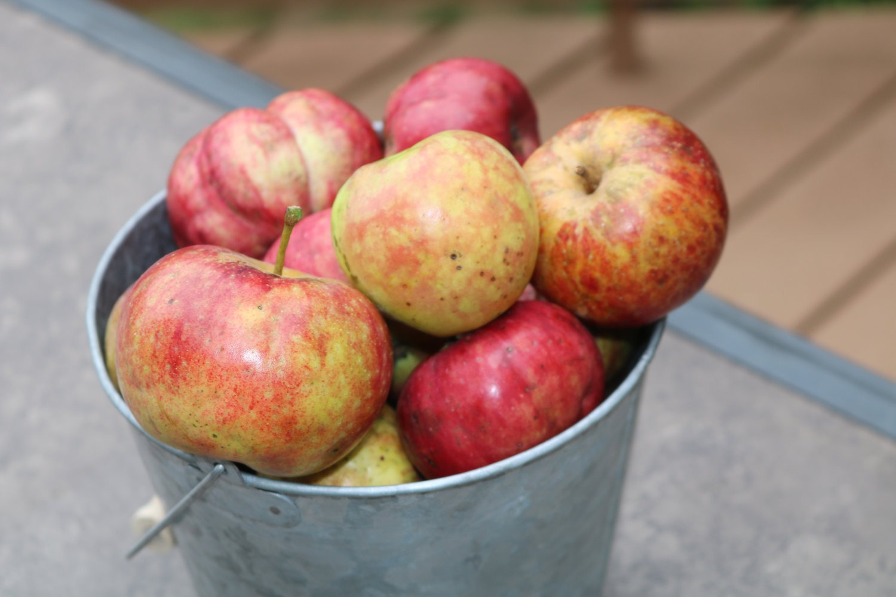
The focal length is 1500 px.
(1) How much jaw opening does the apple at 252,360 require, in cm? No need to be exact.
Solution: approximately 9 cm
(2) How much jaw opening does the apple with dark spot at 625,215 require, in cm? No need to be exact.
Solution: approximately 8 cm
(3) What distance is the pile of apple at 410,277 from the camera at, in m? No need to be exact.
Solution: approximately 0.49 m
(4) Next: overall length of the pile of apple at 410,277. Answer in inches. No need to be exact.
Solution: approximately 8 in
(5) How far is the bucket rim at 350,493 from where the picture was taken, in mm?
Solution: approximately 444 mm
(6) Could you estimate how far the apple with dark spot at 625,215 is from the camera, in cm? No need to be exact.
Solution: approximately 51 cm
